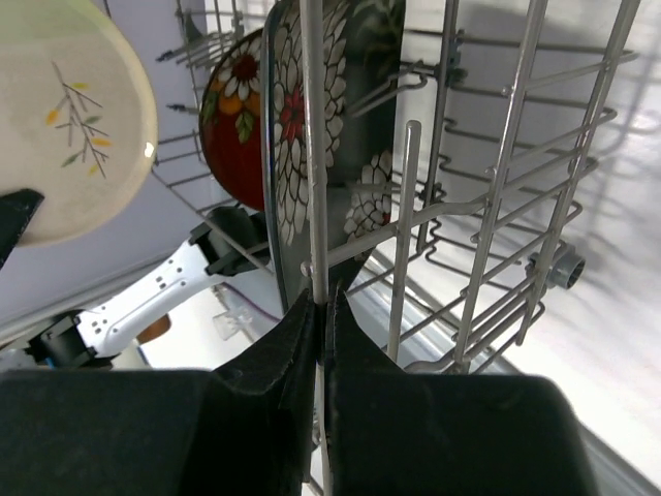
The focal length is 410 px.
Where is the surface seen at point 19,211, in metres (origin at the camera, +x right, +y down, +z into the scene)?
(-0.255, -0.028, 0.319)

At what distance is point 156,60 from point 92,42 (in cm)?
37.8

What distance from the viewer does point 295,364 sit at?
0.080 meters

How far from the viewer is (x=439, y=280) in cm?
43.3

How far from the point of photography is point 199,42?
0.584 meters

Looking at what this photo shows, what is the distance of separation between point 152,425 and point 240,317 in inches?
40.46

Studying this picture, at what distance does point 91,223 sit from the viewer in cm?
34.7

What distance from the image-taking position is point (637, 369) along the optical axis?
1.000ft

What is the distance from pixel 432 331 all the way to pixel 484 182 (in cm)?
20.2

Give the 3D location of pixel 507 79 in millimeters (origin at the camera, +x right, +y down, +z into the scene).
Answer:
(124, -122, 295)

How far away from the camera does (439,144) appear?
354 millimetres

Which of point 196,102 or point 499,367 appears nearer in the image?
point 499,367

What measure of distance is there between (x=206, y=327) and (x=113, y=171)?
0.852 m

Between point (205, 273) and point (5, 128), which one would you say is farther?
point (205, 273)

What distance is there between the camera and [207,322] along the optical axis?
112.4 centimetres

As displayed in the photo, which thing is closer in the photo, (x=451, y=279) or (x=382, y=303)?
(x=451, y=279)

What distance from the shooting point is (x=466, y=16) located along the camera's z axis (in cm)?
30.0
